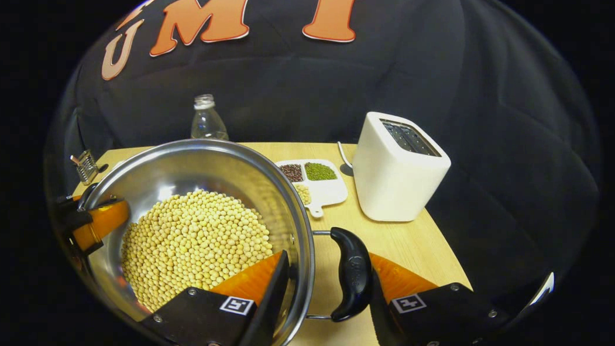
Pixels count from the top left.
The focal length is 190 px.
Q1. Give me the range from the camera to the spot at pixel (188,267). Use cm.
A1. 14.4 centimetres

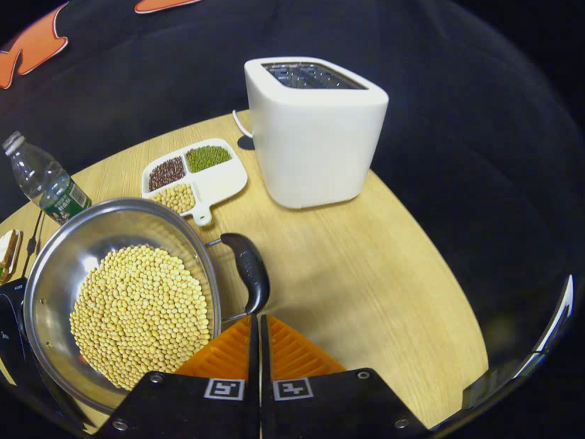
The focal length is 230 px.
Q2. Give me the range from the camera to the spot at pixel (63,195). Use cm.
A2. 16.0 centimetres

